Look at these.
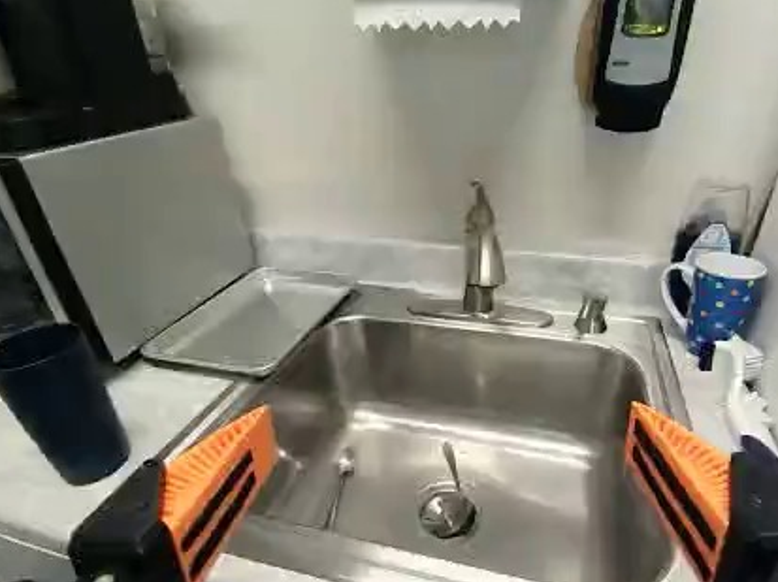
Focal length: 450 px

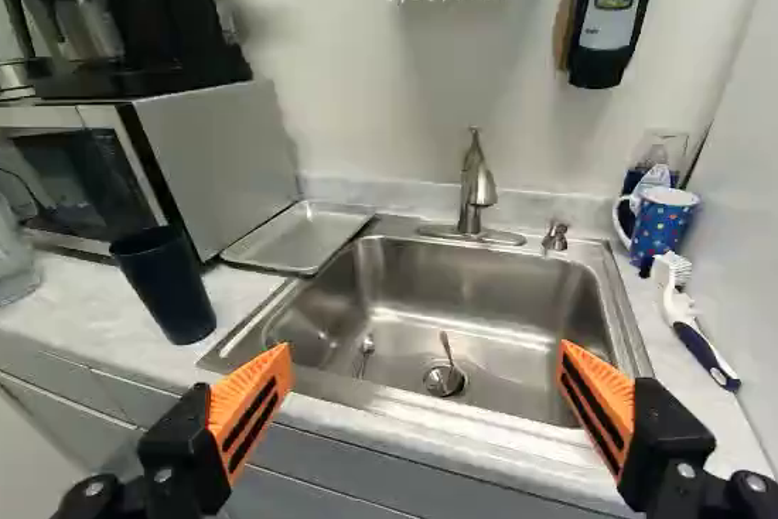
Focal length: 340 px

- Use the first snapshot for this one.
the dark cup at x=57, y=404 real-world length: 0.18 metres.
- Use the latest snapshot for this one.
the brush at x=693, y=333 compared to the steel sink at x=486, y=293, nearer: The brush.
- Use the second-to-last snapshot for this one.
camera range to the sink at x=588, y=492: 0.71 metres.
